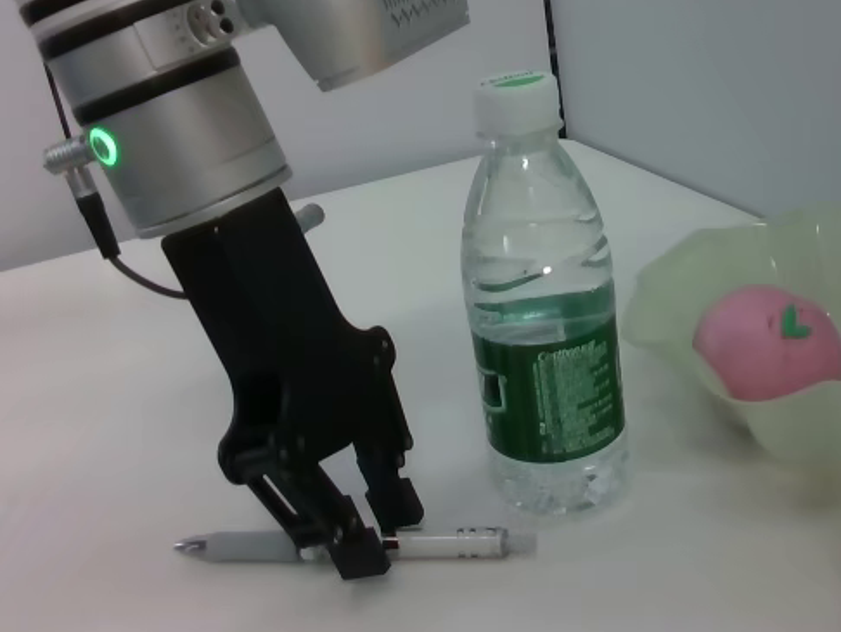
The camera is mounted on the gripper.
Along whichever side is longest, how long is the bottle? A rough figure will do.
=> My estimate is 18cm.
